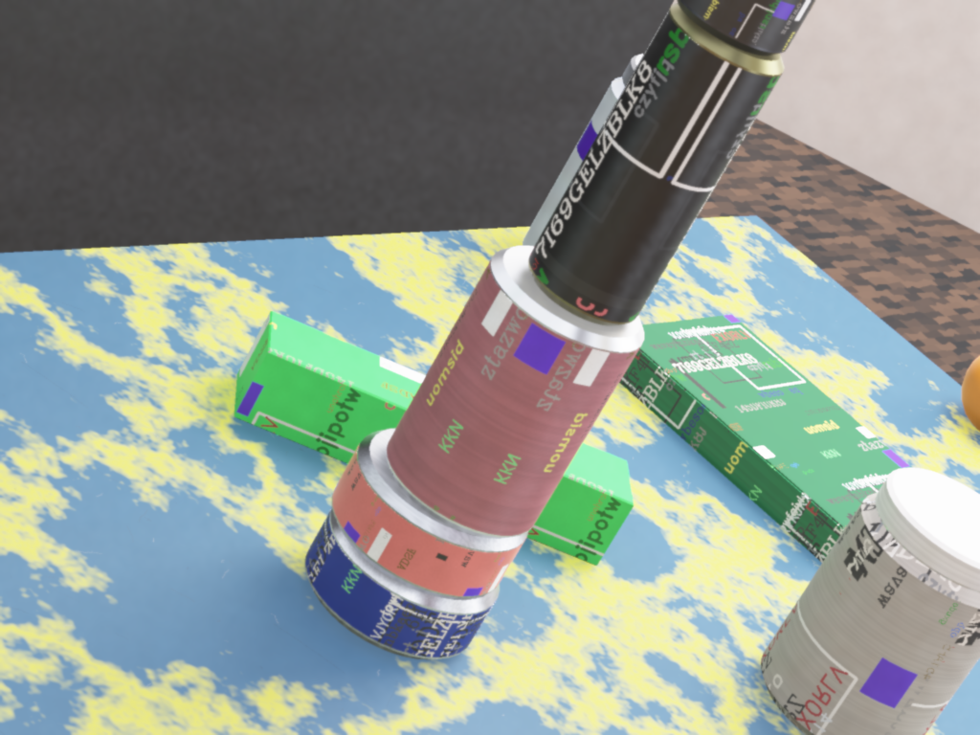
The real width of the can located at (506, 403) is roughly 0.07 metres.
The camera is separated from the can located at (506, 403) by 1.17 metres.
